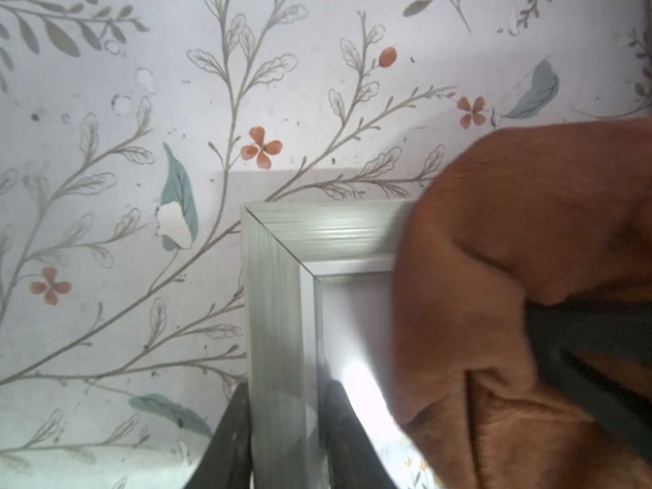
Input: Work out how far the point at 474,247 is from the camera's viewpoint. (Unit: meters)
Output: 0.090 meters, roughly.
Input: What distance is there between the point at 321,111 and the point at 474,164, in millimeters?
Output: Around 56 millimeters.
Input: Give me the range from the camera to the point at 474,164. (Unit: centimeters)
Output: Looks like 9.5 centimeters.
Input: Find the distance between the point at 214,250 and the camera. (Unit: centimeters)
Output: About 9.8 centimeters from the camera.
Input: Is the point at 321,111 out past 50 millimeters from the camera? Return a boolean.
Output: true
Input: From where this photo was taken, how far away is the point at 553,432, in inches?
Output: It's about 3.7 inches away.
